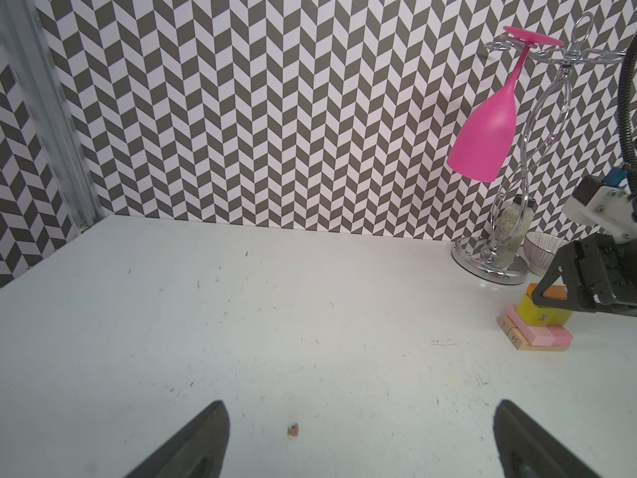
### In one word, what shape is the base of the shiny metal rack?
Round

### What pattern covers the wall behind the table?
The wall has a dark grey and white zigzag pattern made of slanted blocks.

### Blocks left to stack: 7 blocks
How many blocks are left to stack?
There are 7 blocks left to stack.

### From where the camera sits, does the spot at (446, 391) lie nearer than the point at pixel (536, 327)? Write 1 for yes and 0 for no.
1

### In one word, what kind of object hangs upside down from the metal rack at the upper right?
Glass

